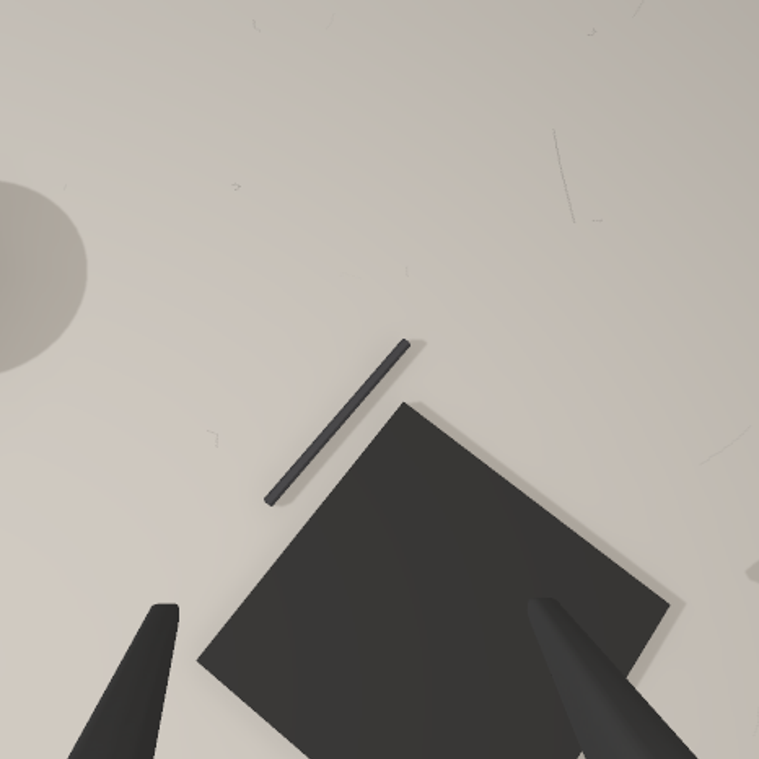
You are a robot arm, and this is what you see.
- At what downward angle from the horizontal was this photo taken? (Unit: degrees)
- about 68 degrees
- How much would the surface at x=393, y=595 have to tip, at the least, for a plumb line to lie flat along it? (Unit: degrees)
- about 90 degrees
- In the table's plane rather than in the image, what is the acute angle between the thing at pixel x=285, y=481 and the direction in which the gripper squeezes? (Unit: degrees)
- about 49 degrees
